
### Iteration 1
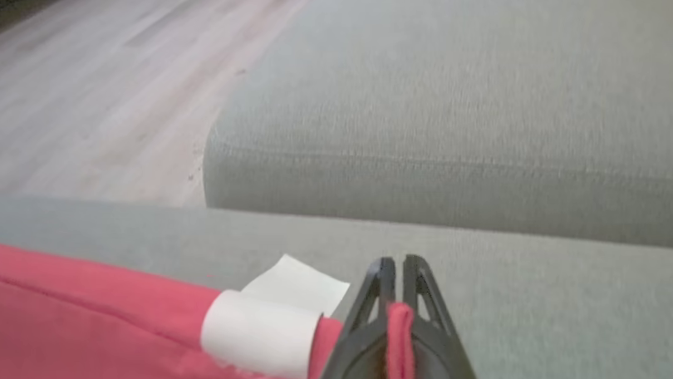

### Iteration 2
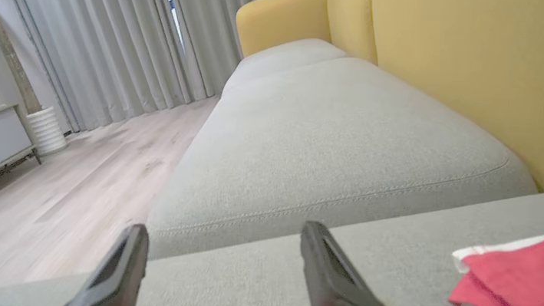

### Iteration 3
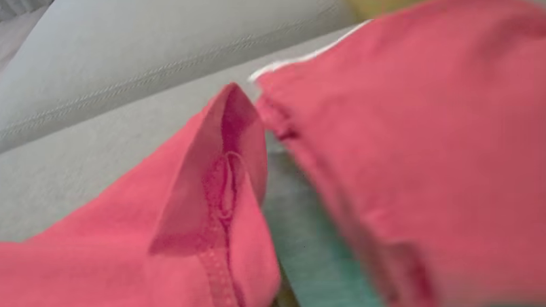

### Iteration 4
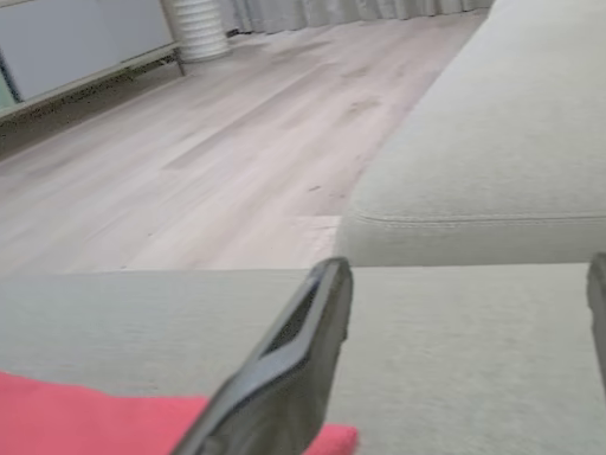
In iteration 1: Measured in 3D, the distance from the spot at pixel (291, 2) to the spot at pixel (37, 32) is 1065 mm.
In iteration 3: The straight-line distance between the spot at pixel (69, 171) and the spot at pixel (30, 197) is 28 mm.
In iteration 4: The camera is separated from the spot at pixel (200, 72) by 3130 mm.
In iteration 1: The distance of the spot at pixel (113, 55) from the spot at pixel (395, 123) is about 1494 mm.
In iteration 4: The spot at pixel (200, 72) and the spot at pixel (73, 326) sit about 2873 mm from each other.
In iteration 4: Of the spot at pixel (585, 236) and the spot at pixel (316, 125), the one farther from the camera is the spot at pixel (316, 125).
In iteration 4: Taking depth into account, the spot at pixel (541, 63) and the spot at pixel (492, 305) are 526 mm apart.
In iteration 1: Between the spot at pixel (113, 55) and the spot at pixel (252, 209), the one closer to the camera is the spot at pixel (252, 209).
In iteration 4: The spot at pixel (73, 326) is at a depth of 402 mm.
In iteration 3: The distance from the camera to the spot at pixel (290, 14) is 447 mm.
